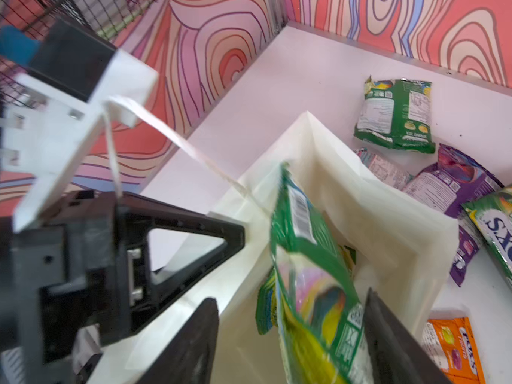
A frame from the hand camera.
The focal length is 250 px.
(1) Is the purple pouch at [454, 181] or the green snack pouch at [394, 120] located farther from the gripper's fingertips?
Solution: the green snack pouch
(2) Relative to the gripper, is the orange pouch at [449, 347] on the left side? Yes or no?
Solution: no
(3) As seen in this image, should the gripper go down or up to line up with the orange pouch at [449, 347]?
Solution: down
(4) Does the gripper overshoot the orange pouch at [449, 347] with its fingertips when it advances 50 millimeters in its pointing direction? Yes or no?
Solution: no
